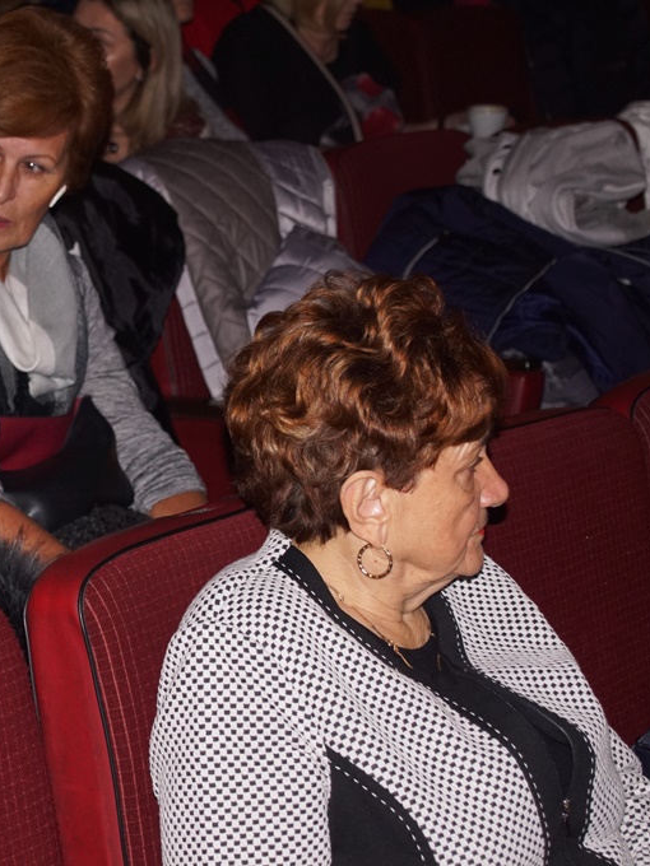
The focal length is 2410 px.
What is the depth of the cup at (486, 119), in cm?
460.0
